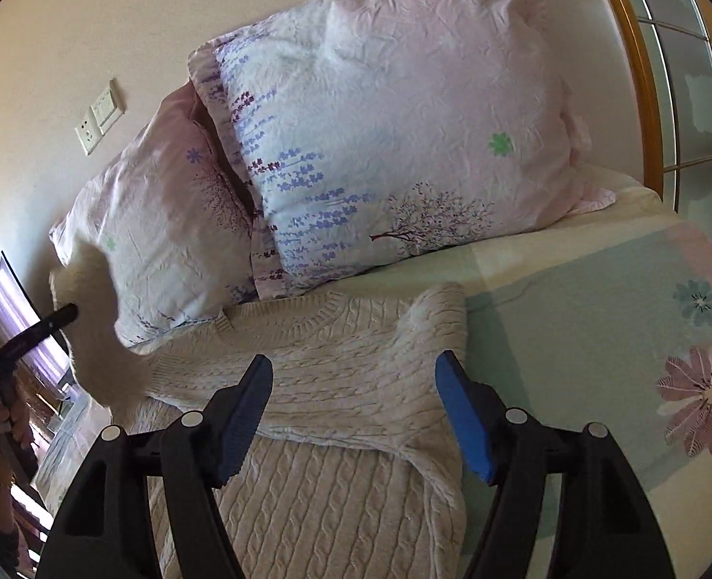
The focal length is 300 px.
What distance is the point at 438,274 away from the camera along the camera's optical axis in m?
0.314

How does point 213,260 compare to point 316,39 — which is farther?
point 213,260

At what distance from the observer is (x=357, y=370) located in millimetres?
255

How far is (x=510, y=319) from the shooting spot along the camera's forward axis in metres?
0.232

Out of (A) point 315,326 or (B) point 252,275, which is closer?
(A) point 315,326

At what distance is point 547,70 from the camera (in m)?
0.199

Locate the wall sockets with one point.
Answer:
[99, 115]

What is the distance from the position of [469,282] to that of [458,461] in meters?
0.180

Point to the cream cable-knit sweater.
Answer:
(335, 402)

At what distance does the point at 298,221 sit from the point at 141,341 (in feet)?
1.373

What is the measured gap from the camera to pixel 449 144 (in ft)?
0.812

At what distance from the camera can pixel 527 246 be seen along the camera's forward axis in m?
0.274

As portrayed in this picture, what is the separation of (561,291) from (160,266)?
0.490m

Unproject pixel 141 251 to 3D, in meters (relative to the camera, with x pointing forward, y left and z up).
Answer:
(0.354, 0.311, 0.053)

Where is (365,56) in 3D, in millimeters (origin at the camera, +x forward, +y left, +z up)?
(228, -10, 225)

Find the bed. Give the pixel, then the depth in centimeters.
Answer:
(575, 334), 18.6 centimeters

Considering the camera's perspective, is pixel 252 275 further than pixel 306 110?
Yes

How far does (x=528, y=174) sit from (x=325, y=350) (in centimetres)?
27.1

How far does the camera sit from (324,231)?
0.344 metres

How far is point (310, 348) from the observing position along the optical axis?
1.002 ft
